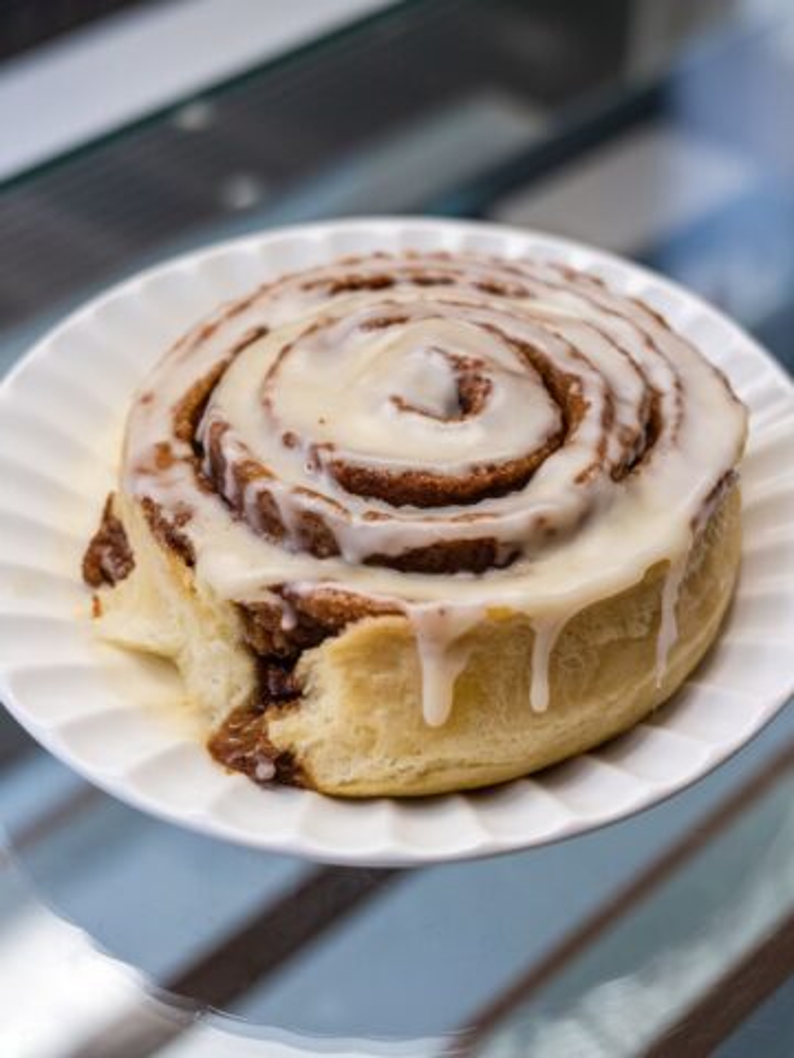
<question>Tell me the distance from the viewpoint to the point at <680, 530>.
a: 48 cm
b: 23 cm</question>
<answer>a</answer>
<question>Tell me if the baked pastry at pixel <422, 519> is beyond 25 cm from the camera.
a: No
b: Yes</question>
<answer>b</answer>
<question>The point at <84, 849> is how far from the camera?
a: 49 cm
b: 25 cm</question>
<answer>a</answer>
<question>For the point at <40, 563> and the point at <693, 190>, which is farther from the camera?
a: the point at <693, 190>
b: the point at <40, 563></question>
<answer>a</answer>
